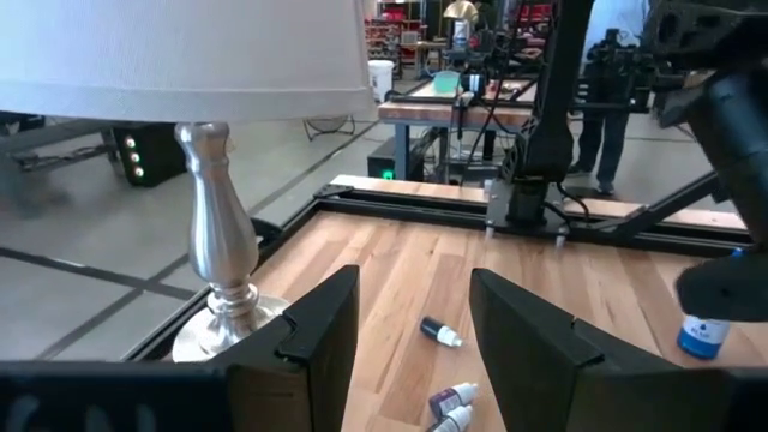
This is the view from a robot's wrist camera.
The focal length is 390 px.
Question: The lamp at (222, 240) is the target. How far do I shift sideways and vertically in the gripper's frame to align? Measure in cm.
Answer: Left by 15.0 cm / down by 7.4 cm

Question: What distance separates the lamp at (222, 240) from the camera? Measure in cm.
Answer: 33.0 cm

